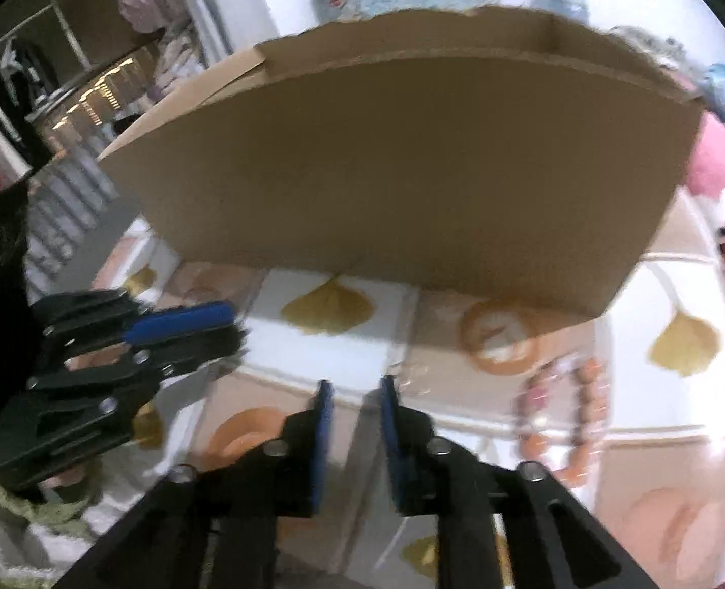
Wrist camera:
Range to the surface at [209, 160] in mm? -> 117 mm
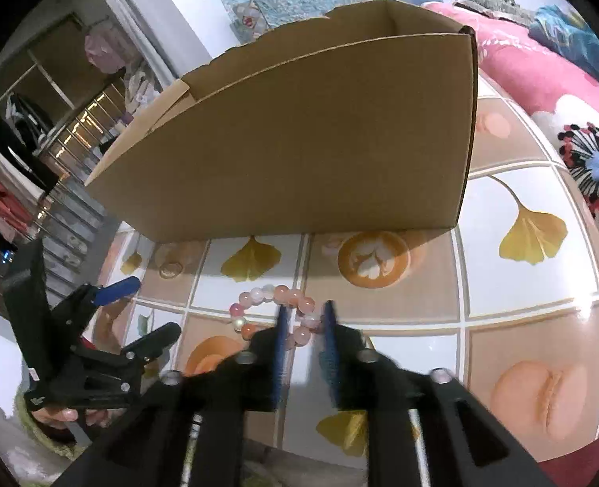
Range to the surface at [234, 296] in mm? -> 169 mm
